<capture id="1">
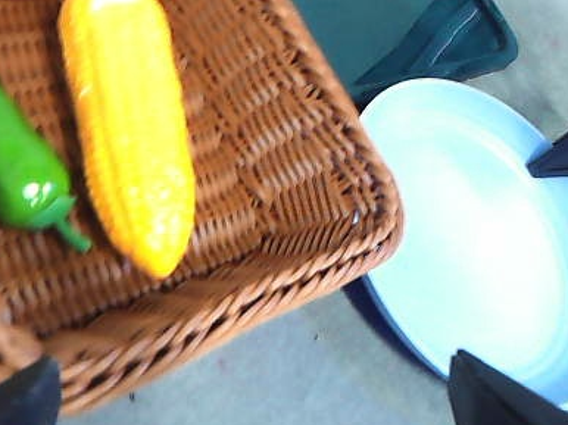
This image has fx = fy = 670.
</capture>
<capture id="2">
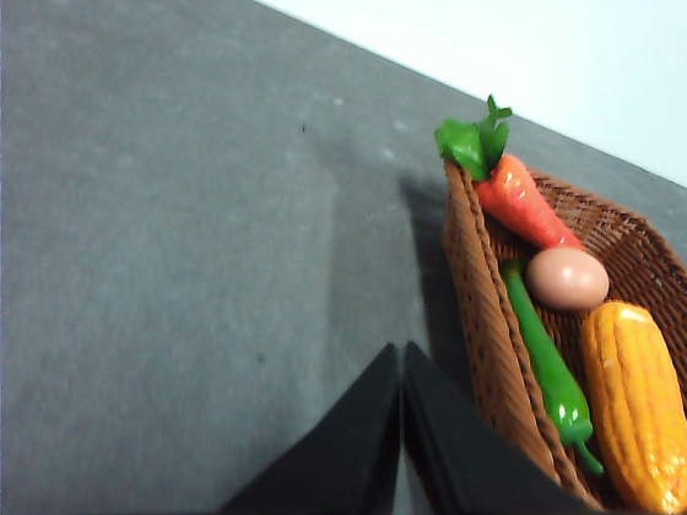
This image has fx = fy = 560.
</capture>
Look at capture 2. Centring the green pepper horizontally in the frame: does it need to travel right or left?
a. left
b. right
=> a. left
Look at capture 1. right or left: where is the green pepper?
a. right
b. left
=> b. left
